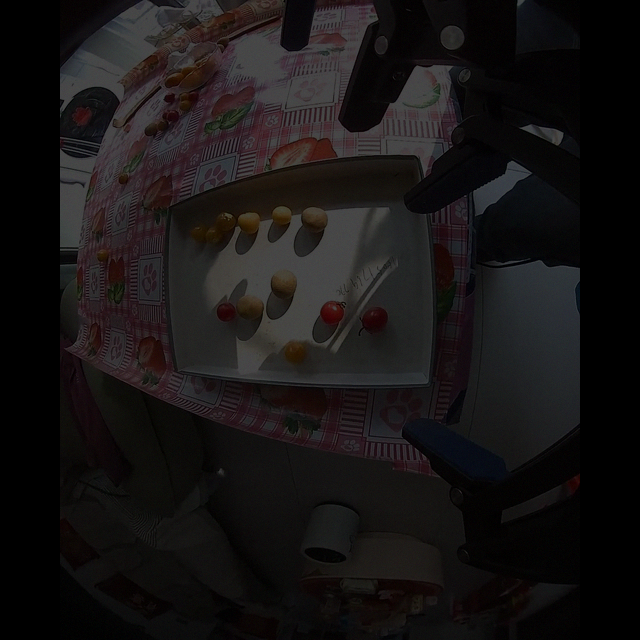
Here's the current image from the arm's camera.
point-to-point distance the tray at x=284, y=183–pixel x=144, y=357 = 33.6 centimetres
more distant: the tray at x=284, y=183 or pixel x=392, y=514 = pixel x=392, y=514
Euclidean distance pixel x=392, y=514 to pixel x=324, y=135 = 137.8 centimetres
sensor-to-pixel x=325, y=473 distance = 92.6 centimetres
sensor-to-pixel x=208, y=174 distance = 25.5 centimetres
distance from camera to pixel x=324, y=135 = 22.2 centimetres
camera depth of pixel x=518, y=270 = 68.3 centimetres
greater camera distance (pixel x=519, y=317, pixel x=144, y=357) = pixel x=519, y=317
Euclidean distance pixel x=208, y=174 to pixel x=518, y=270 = 92.4 centimetres
